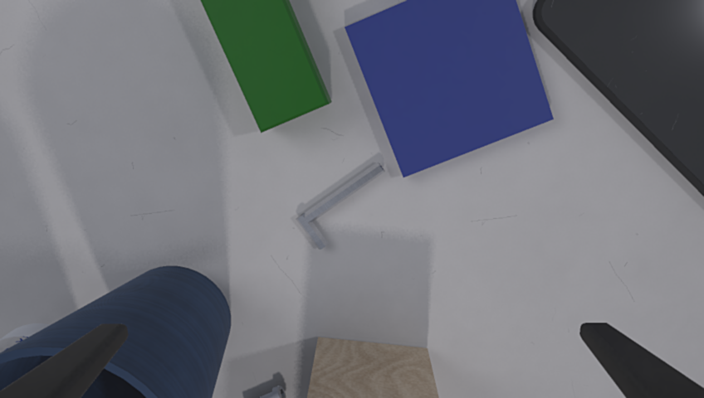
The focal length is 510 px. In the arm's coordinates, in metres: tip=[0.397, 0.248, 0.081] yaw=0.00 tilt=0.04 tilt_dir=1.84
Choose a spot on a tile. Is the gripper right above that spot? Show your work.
Tile: at (449, 77)
Where the gripper would land: (359, 188)
Error right in the picture ≈ 0.043 m
Error up in the picture ≈ 0.055 m
Picture right, in the arm's axes = (cos(yaw), sin(yaw)) = (cos(0.00), sin(0.00)) = (1.000, 0.000)
Picture up, in the arm's axes = (-sin(yaw), cos(yaw)) = (0.000, 1.000)
Move = error right × picture right + error up × picture up = 0.043 × (1.000, 0.000) + 0.055 × (0.000, 1.000) = (0.043, 0.055) m
Goal = tip + move = (0.397, 0.248) + (0.043, 0.055) = (0.440, 0.303) m
Length of the move = √(0.043² + 0.055²) = 0.070 m
Lined up (within 0.02 m)? 0.070 ≥ 0.02, so no
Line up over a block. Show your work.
Block: at (268, 58)
Where the gripper would land: (359, 188)
Error right in the picture ≈ -0.040 m
Error up in the picture ≈ 0.064 m
Picture right, in the arm's axes = (cos(yaw), sin(yaw)) = (cos(0.00), sin(0.00)) = (1.000, 0.000)
Picture up, in the arm's axes = (-sin(yaw), cos(yaw)) = (0.000, 1.000)
Move = error right × picture right + error up × picture up = -0.040 × (1.000, 0.000) + 0.064 × (0.000, 1.000) = (-0.040, 0.064) m
Goal = tip + move = (0.397, 0.248) + (-0.040, 0.064) = (0.357, 0.312) m
Length of the move = √((-0.040)² + 0.064²) = 0.075 m
Lined up to begin with (within 0.02 m)? 0.075 ≥ 0.02, so no
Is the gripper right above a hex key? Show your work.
Hex key: at (334, 201)
Where the gripper would land: (359, 188)
Error right in the picture ≈ -0.013 m
Error up in the picture ≈ -0.005 m
Picture right, in the arm's axes = (cos(yaw), sin(yaw)) = (cos(0.00), sin(0.00)) = (1.000, 0.000)
Picture up, in the arm's axes = (-sin(yaw), cos(yaw)) = (0.000, 1.000)
Move = error right × picture right + error up × picture up = -0.013 × (1.000, 0.000) + (-0.005) × (0.000, 1.000) = (-0.013, -0.005) m
Goal = tip + move = (0.397, 0.248) + (-0.013, -0.005) = (0.384, 0.243) m
Length of the move = √((-0.013)² + (-0.005)²) = 0.014 m
Lined up (within 0.02 m)? 0.014 < 0.02, so yes
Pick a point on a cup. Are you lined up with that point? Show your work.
Cup: at (157, 344)
Where the gripper would land: (359, 188)
Error right in the picture ≈ -0.076 m
Error up in the picture ≈ -0.042 m
Picture right, in the arm's axes = (cos(yaw), sin(yaw)) = (cos(0.00), sin(0.00)) = (1.000, 0.000)
Picture up, in the arm's axes = (-sin(yaw), cos(yaw)) = (0.000, 1.000)
Move = error right × picture right + error up × picture up = -0.076 × (1.000, 0.000) + (-0.042) × (0.000, 1.000) = (-0.076, -0.042) m
Goal = tip + move = (0.397, 0.248) + (-0.076, -0.042) = (0.321, 0.206) m
Length of the move = √((-0.076)² + (-0.042)²) = 0.087 m
Lined up (within 0.02 m)? 0.087 ≥ 0.02, so no
